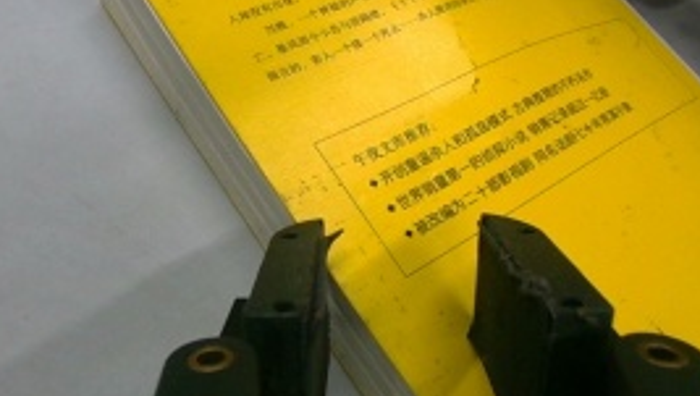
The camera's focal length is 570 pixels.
Find the depth of the spot at (502,347). I need it in metres. No need to be exact.

0.08

Guess how far the spot at (627,260) is from the lens. I need it in metres. No need to be exact.

0.12

Depth of the spot at (370,195) from the viewer? I need it in metres. No need to be exact.

0.10

Please report the distance between the lens and the spot at (617,384). I need it in metres. No need to be exact.

0.06

Estimate depth: the spot at (119,9). I need it in metres. No need to be exact.

0.14

How far is the spot at (627,260) located from the spot at (166,263)? I need it in metres. No need to be exact.

0.10

